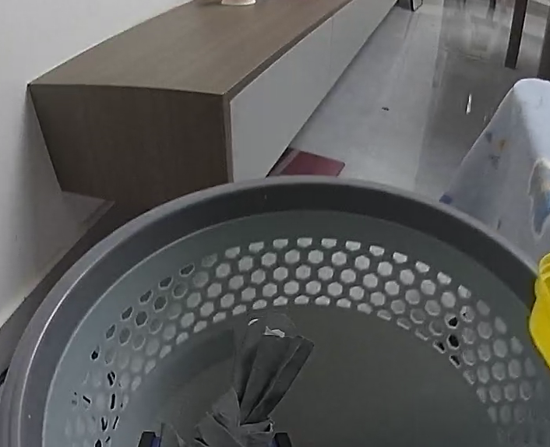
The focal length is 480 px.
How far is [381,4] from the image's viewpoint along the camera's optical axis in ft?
5.303

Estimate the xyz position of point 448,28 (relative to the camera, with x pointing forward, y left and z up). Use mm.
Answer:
(2575, -1042, 1202)

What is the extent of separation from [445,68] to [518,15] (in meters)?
0.509

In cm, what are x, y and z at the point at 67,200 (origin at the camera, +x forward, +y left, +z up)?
(76.6, 35.0, 5.0)

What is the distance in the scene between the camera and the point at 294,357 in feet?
0.403

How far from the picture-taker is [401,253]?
27.5cm

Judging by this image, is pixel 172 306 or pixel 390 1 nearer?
pixel 172 306

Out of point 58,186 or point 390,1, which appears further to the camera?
point 390,1

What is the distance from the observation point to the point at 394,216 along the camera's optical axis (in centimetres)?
26.6

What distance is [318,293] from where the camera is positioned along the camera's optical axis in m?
0.306

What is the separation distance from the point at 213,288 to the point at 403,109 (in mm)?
1347

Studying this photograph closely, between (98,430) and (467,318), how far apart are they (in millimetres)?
215

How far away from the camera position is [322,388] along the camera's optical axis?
340 millimetres

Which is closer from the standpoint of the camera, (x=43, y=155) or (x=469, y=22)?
(x=43, y=155)

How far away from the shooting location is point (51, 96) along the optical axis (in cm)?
62.9

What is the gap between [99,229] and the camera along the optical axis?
0.862m

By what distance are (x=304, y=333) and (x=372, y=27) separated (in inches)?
56.92

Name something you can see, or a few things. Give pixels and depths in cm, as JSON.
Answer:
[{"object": "knotted grey cloth", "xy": [244, 420], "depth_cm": 11.6}, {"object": "low wall cabinet", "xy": [213, 62], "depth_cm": 64.5}, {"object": "grey perforated basket", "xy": [322, 202], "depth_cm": 27.3}]
